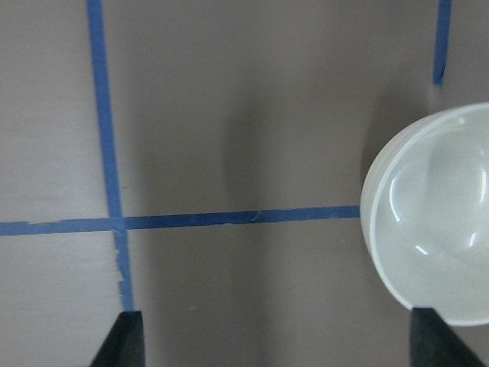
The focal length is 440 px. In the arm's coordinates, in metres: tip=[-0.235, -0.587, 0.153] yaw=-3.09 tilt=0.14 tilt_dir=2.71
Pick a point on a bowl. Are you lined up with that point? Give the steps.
Bowl: at (449, 198)
Spot straight below the gripper: (229, 198)
Gap right in the picture ~ 0.174 m
Gap up in the picture ~ -0.007 m
Picture right, in the arm's axes = (cos(yaw), sin(yaw)) = (cos(-3.09), sin(-3.09)) = (-0.999, -0.052)
Picture up, in the arm's axes = (-sin(yaw), cos(yaw)) = (0.052, -0.999)
Move = gap right * picture right + gap up * picture up = 0.174 * (-0.999, -0.052) + (-0.007) * (0.052, -0.999) = (-0.174, -0.002) m
Target = tip + move = (-0.235, -0.587) + (-0.174, -0.002) = (-0.409, -0.589) m
Length of the move = sqrt((-0.174)**2 + (-0.002)**2) = 0.174 m
Lined up (within 0.02 m)? 0.174 >= 0.02, so no
